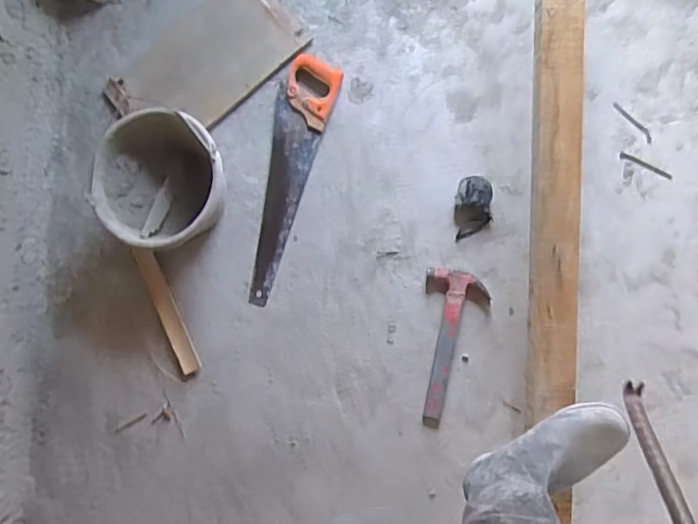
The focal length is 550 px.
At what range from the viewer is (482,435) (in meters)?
1.02

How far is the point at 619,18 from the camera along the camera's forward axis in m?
1.05

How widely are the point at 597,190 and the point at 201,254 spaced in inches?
29.86

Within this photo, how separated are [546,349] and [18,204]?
0.96 meters

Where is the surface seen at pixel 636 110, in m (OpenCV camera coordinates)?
(0.536, -0.281, 1.044)

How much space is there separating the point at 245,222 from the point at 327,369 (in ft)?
1.07

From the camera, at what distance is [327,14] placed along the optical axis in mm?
1099

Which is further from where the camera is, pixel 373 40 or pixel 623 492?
pixel 373 40

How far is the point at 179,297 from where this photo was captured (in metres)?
1.08

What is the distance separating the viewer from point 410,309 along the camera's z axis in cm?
105.0

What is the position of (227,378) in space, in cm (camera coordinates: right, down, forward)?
(-23.5, 22.6, 106.0)

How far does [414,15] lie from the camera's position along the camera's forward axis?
1.09m

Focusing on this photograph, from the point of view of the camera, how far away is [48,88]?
1.08 meters

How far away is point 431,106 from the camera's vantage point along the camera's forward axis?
1.07 meters

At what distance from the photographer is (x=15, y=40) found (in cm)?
98.6

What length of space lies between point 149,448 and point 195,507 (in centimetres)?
14.4

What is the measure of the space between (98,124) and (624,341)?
109.5 centimetres

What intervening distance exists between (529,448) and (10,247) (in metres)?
0.95

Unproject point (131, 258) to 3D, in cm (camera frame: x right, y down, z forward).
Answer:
(-42.7, -0.7, 107.6)
